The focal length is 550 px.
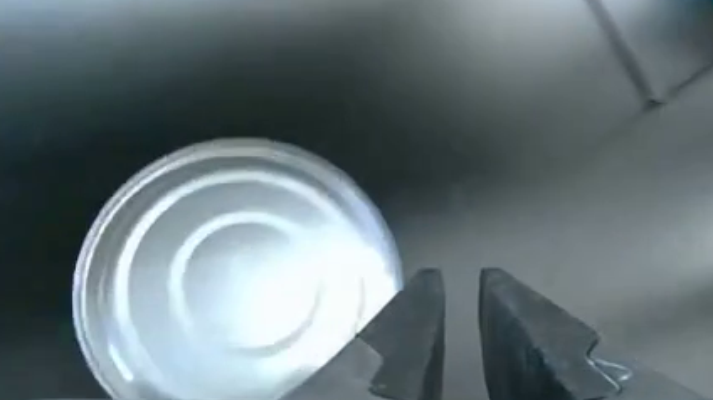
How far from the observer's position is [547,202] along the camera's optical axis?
236mm

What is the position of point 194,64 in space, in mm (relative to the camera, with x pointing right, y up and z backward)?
(-61, 51, -212)

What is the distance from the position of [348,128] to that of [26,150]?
10.9 cm

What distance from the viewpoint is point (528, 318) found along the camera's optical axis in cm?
7.9

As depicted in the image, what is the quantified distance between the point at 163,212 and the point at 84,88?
64mm

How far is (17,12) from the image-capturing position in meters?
0.200

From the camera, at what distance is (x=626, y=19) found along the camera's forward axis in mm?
310

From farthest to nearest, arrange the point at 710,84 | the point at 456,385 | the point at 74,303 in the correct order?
the point at 710,84
the point at 456,385
the point at 74,303

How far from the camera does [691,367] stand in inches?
8.84

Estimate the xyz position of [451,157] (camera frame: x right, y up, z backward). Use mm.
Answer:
(41, 18, -230)

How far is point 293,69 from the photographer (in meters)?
0.224

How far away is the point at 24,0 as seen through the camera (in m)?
0.202

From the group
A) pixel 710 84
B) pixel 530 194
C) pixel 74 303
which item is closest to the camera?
pixel 74 303

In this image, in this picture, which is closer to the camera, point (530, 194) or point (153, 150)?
point (153, 150)

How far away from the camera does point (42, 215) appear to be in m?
0.175

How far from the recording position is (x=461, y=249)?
0.702ft

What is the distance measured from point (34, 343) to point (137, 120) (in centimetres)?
7.8

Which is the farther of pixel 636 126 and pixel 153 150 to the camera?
pixel 636 126

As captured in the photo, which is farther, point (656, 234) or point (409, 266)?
point (656, 234)

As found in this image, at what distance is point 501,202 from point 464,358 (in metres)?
0.070

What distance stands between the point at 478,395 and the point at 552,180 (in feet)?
0.344

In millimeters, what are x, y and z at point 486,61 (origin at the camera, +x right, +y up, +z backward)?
(64, 68, -260)

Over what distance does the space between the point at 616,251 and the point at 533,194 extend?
0.047m
